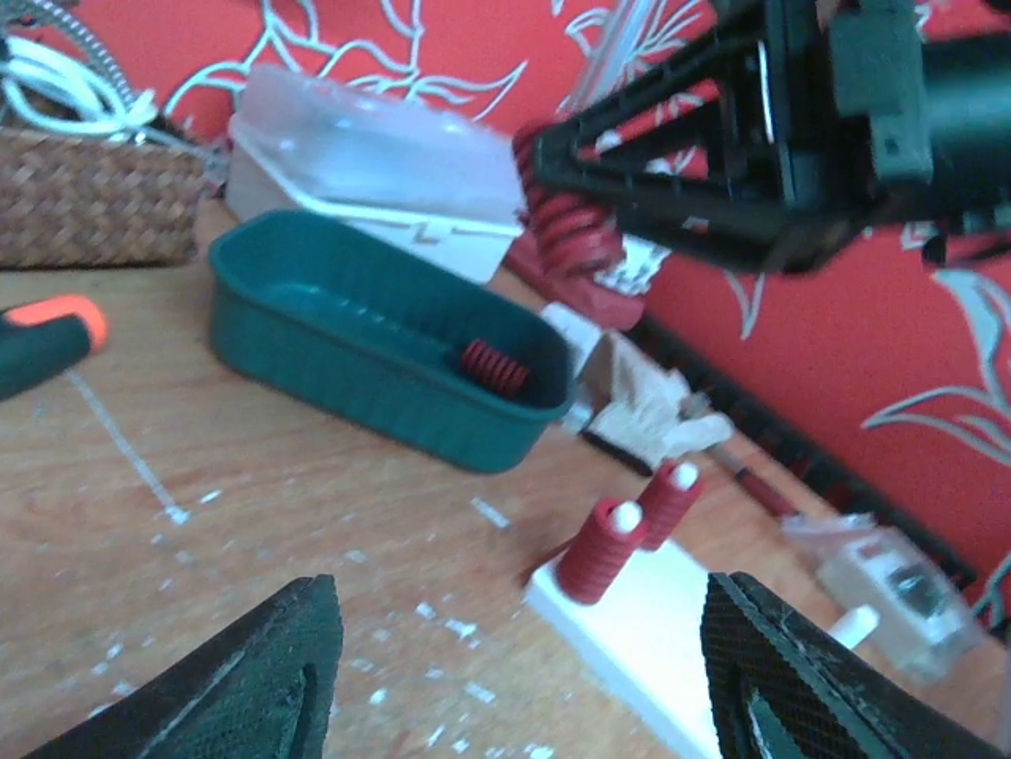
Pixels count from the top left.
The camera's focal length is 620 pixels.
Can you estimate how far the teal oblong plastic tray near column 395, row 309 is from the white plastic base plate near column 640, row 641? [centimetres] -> 31.0cm
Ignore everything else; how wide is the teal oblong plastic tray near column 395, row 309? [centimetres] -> 22.0cm
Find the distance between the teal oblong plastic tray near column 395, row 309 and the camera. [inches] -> 19.7in
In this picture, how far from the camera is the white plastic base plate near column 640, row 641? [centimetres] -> 32.3cm
